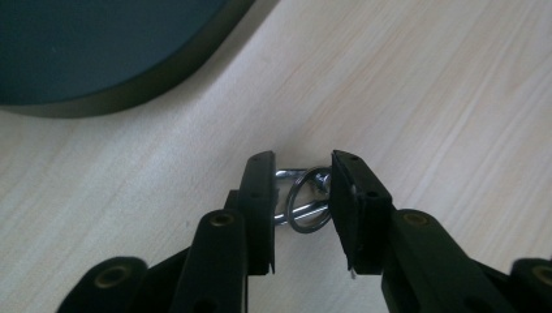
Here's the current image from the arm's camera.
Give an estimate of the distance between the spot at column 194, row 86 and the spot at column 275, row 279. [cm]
9.1 cm
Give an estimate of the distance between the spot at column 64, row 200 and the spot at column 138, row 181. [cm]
2.8 cm
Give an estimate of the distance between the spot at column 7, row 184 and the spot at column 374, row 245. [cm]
13.3 cm
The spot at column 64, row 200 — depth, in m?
0.111 m
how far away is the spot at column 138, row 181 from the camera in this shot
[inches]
4.5 in
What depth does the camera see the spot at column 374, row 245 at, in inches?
3.0 in
